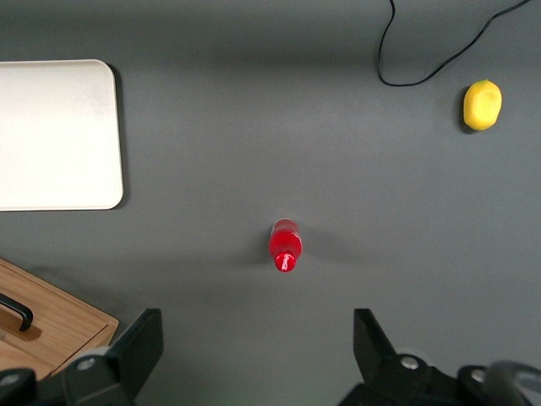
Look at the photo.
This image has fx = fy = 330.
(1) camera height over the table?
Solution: 601 mm
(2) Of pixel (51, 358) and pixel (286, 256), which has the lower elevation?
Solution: pixel (51, 358)
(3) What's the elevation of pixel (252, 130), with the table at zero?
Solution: 0 mm
